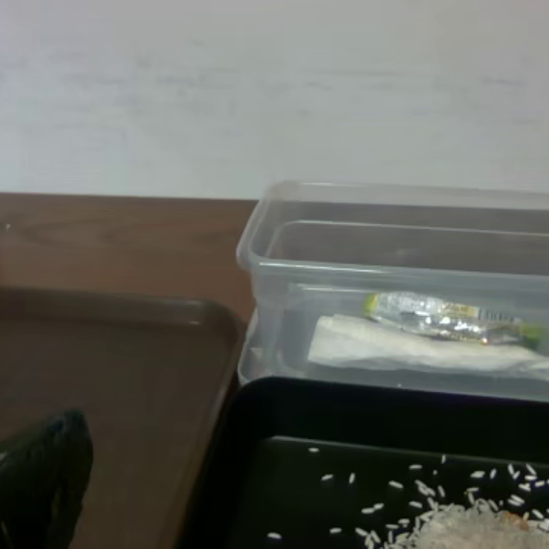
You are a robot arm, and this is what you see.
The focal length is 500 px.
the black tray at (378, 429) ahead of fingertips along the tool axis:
15.7 centimeters
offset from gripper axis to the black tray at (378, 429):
Right: 2.9 centimeters / down: 13.6 centimeters
